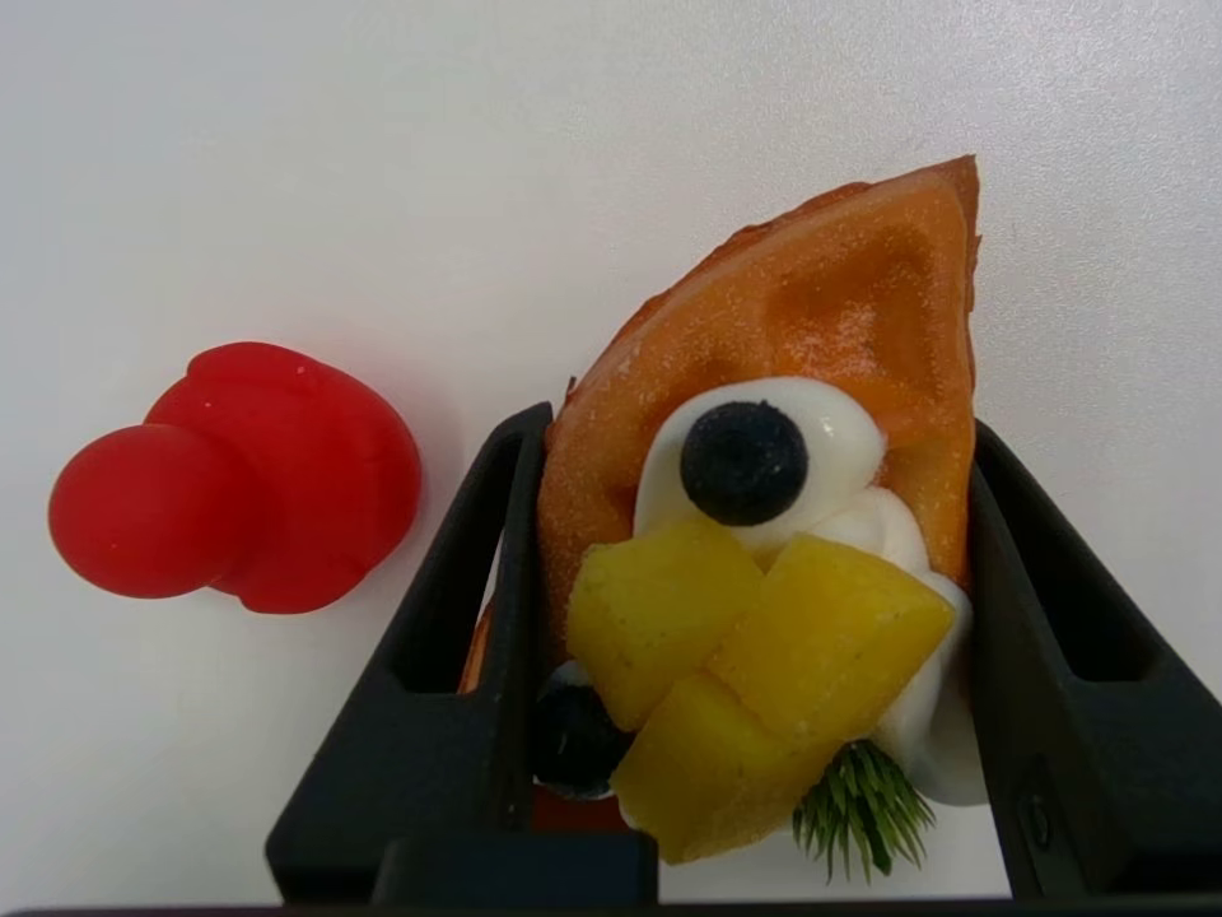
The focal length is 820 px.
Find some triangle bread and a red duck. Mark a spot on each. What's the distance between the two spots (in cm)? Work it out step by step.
Triangle bread: pixel (805, 382), depth ≈ 9.8 cm
Red duck: pixel (236, 498), depth ≈ 12.3 cm
Offset in the image plane ≈ 8.3 cm
Depth offset = 12.3 - 9.8 = 2.5 cm
Distance = √(offset in the image plane² + depth offset²) = √(8.3² + 2.5²) = 8.7 cm
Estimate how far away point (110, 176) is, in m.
0.147
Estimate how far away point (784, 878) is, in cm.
16.1
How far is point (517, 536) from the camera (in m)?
0.105
